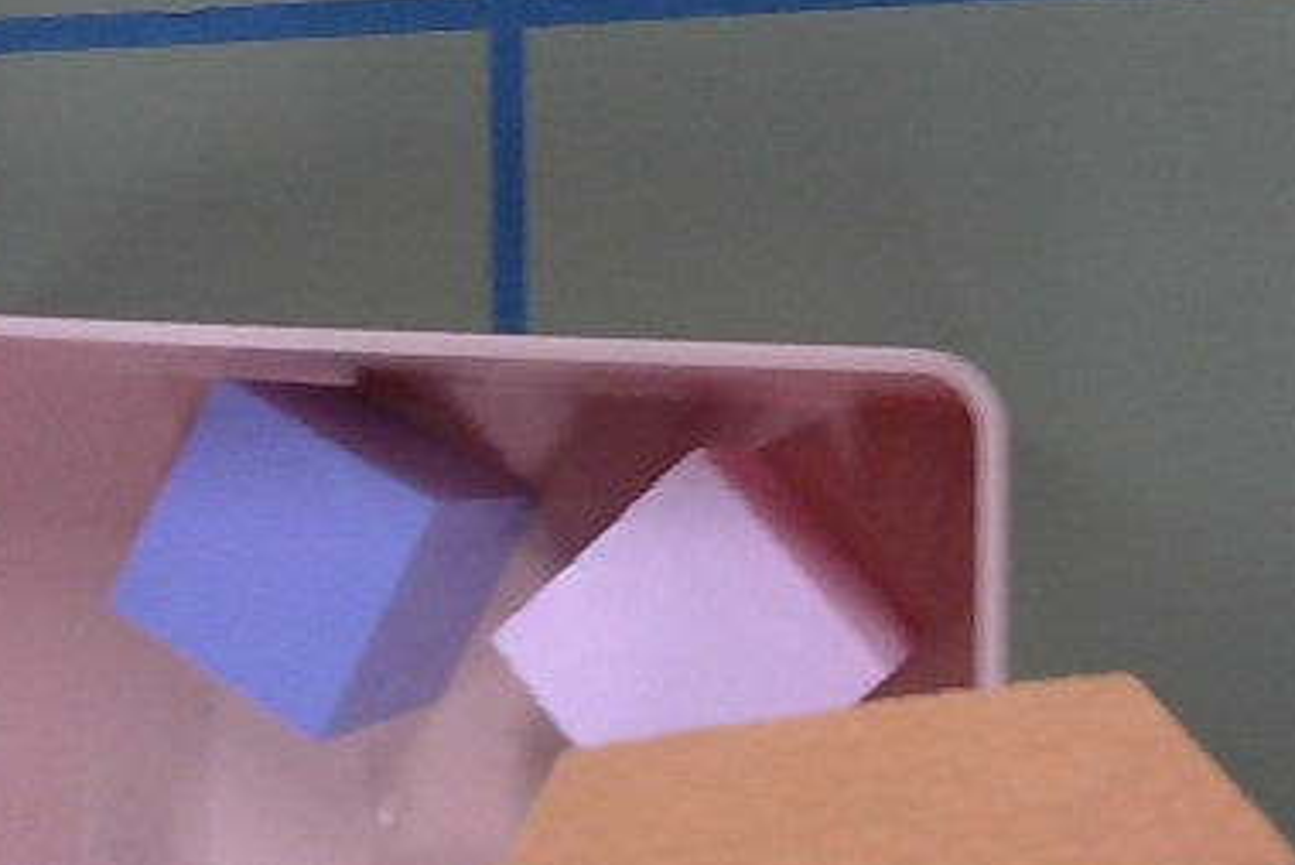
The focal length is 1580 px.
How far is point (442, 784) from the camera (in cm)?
40.8
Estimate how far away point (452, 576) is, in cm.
37.7
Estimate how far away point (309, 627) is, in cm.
35.4
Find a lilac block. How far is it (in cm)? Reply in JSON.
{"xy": [319, 548], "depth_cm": 35.4}
